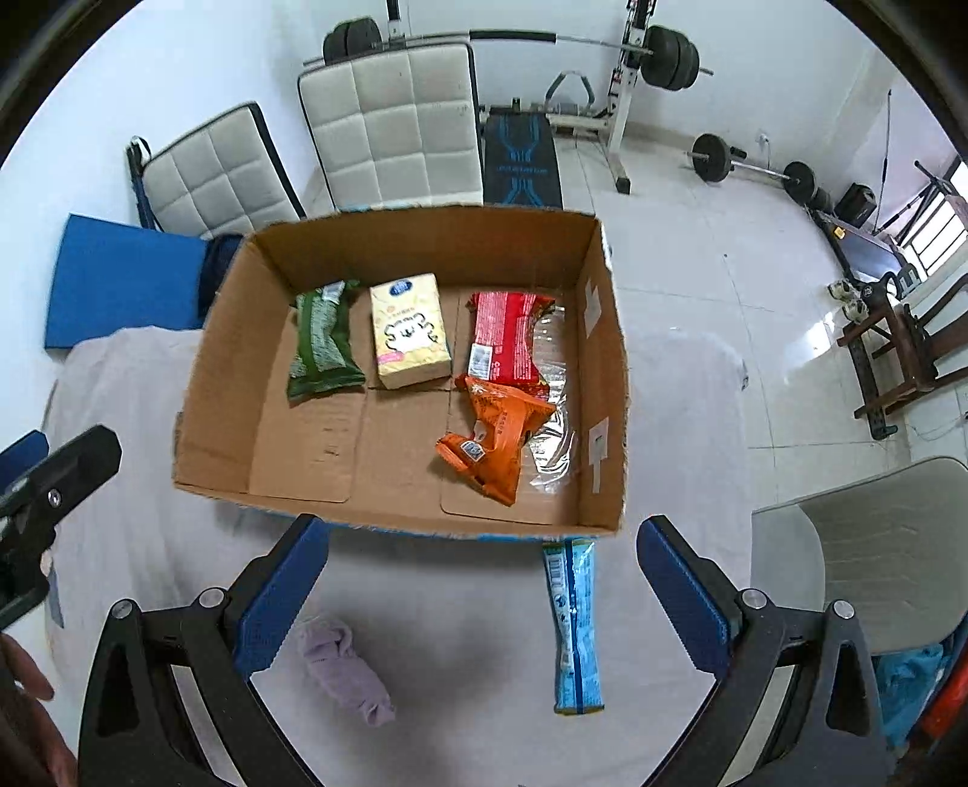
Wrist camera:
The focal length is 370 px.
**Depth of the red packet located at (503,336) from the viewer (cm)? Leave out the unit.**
31.4

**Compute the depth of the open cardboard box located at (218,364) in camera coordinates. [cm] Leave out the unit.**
27.0

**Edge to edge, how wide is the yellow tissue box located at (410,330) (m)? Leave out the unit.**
0.062

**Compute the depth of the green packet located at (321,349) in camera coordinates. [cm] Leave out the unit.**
30.7

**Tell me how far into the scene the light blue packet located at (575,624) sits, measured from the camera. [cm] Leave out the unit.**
26.5

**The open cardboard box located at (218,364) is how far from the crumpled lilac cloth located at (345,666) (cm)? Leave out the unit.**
28.9

